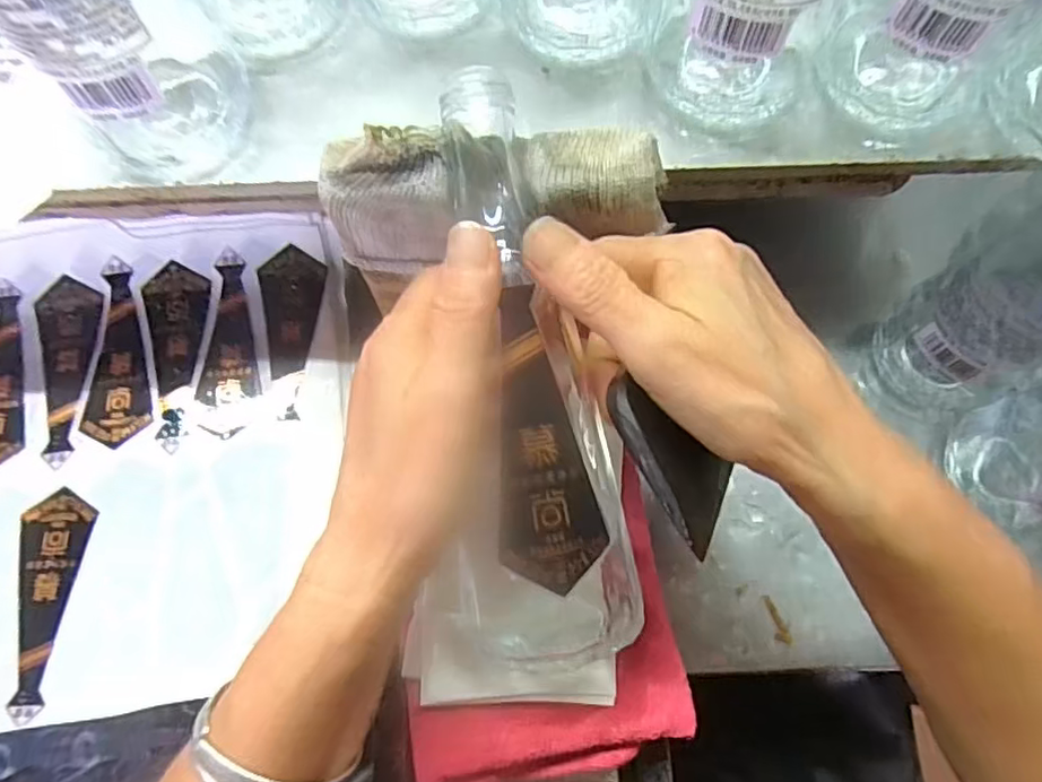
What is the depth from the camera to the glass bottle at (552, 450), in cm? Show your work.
Edge pixels: (504, 79), (504, 659)
Physical size across the view ~ 21.9 cm
Size in pixels = 659 - 79 = 580 px
Focal length ~ 680 px
Depth = focal length * physical size / size in pixels = 680 * 21.9 / 580 = 25.7 cm
